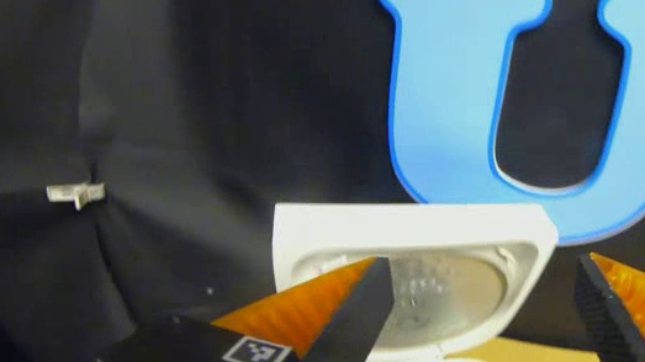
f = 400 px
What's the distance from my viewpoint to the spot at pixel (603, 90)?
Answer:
263 millimetres
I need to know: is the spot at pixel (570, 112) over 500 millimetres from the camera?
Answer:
Nope
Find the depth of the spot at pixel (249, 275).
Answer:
697 millimetres
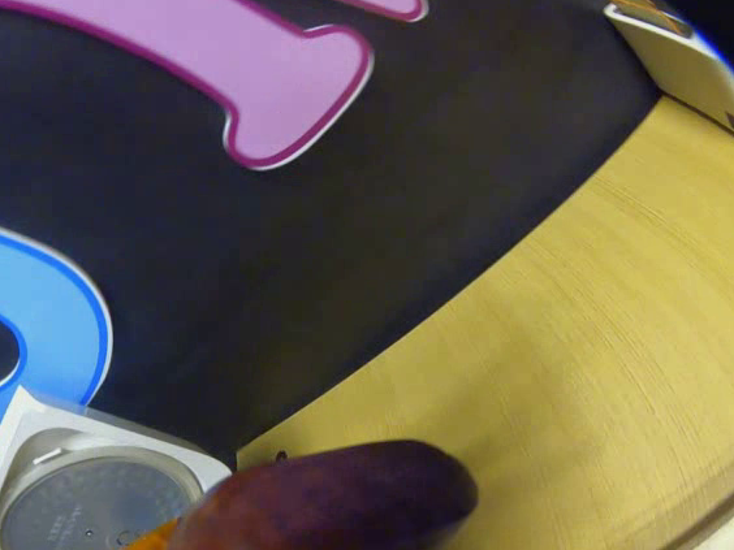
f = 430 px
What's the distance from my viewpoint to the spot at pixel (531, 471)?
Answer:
356 millimetres
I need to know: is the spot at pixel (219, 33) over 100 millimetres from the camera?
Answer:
Yep
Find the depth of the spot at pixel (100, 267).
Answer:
220 millimetres
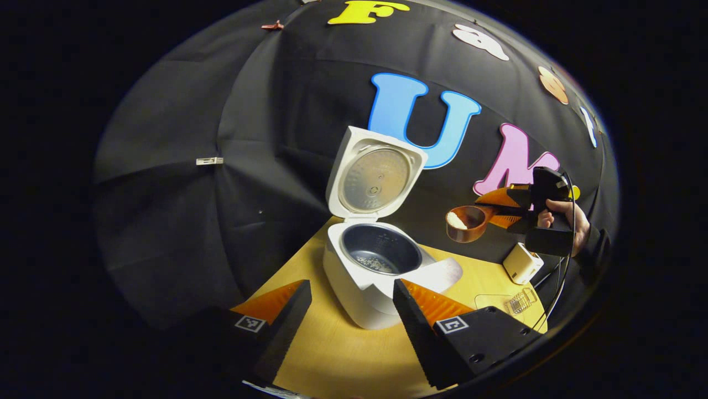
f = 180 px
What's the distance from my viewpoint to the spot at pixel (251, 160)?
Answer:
543 millimetres
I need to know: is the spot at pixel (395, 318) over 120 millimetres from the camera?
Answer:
Yep
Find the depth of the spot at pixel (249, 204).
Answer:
599 millimetres
